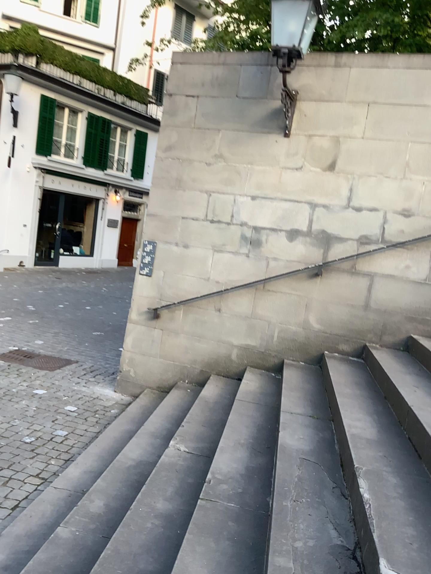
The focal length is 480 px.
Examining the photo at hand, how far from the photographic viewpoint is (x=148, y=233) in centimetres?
487

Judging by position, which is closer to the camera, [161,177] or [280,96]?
[280,96]

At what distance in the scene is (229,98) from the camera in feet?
14.9

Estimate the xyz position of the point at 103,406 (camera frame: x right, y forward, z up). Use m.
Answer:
(-1.04, 4.48, -1.17)

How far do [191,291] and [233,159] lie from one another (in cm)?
133

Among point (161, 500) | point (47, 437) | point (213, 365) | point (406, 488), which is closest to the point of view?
point (406, 488)

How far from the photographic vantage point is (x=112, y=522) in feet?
7.82

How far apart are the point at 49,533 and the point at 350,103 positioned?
153 inches

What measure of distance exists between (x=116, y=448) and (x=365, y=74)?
3644mm

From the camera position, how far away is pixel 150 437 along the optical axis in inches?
132

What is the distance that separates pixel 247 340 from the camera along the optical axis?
454cm

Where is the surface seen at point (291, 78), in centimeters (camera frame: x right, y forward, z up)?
(70, 438, 185)

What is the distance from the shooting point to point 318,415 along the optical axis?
10.0 ft

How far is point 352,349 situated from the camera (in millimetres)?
4191

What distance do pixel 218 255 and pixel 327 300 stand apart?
1.11 meters

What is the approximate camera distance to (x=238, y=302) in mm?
4555

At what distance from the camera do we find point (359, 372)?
3627 mm

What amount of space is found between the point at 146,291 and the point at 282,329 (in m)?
1.44

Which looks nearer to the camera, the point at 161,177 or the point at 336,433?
the point at 336,433

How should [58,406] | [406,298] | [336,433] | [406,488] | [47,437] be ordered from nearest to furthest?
[406,488], [336,433], [47,437], [406,298], [58,406]

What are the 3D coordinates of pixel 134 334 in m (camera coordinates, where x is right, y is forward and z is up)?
(-0.82, 4.92, -0.55)

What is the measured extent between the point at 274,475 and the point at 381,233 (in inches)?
101
